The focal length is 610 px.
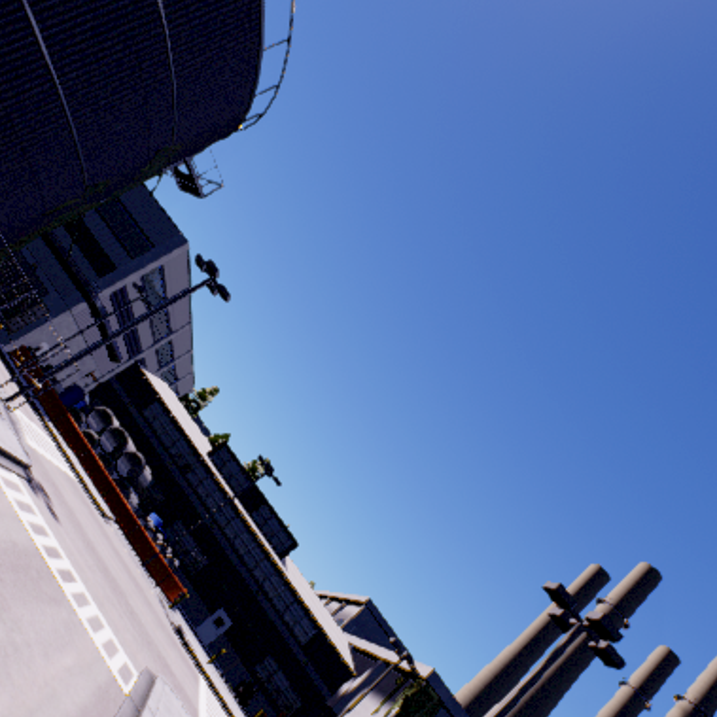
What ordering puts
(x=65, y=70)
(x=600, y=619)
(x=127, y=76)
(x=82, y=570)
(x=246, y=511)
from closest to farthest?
(x=65, y=70)
(x=127, y=76)
(x=600, y=619)
(x=82, y=570)
(x=246, y=511)

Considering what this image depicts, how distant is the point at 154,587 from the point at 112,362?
22.6m

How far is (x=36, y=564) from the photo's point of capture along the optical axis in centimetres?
1275

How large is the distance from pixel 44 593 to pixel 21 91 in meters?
11.2

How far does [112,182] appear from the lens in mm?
18377

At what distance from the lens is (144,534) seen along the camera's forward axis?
37.9 m

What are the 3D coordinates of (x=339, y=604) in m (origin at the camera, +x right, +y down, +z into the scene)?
(-3.03, 30.72, 77.87)

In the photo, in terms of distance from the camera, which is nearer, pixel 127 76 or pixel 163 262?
pixel 127 76

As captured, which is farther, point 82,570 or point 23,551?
point 82,570

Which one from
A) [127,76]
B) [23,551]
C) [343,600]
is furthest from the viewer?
[343,600]

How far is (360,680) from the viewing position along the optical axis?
47325 millimetres

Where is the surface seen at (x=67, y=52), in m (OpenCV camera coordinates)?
(-6.89, -7.21, 13.15)

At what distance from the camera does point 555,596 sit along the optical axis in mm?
17440

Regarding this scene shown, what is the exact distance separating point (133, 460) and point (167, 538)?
7.06 meters

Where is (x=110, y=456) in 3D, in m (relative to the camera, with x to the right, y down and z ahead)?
(-17.35, 6.78, 40.42)

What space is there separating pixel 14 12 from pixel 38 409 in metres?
27.0

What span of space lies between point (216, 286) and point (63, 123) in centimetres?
1219

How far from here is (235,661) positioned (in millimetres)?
46406

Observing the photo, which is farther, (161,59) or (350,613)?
(350,613)

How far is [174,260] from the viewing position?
45688mm

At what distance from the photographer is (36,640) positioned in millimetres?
9732

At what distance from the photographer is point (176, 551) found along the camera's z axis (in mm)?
46165

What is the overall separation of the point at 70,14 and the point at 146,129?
424cm
